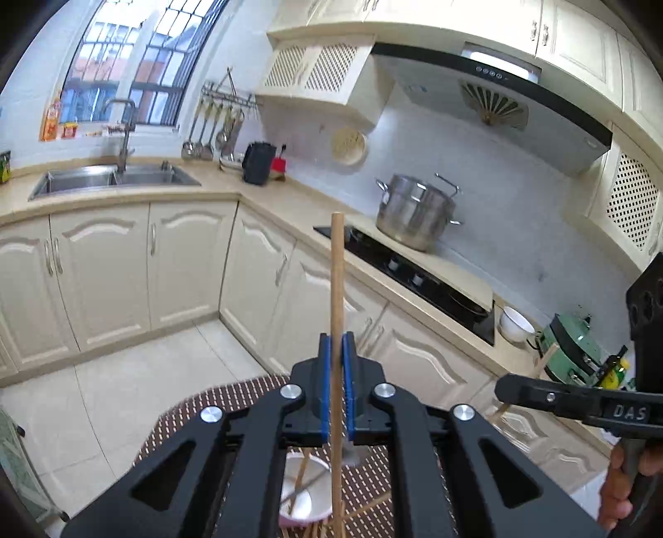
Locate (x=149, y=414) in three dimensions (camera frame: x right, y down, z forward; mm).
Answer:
(-836, 627, 828)

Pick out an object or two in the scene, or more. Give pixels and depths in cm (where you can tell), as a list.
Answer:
- black glass hob (414, 277)
- steel sink (112, 178)
- pink-rimmed white bowl (304, 492)
- lidded steel stockpot (414, 211): 93.1 cm
- long round pale wooden stick (336, 290)

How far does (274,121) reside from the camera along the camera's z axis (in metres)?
1.627

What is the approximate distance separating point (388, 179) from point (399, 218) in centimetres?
48.3

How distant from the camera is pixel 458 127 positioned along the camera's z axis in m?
1.057

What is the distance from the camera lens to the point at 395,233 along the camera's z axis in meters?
1.004

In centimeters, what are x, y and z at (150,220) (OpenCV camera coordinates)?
(-75.1, -23.8, 84.9)

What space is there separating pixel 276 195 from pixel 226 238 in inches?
13.72

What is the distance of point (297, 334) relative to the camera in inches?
45.09

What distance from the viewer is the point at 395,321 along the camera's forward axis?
85.0 centimetres

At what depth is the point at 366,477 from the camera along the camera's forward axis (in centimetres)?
34.7

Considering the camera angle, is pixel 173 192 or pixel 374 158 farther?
pixel 374 158

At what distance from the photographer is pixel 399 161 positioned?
50.28 inches

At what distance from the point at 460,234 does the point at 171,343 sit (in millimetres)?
1689

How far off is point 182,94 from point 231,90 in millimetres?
322

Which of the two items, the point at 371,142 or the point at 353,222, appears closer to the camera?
the point at 353,222

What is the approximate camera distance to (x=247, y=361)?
137.0 centimetres

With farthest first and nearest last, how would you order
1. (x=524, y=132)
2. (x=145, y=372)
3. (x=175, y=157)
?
(x=175, y=157) → (x=145, y=372) → (x=524, y=132)
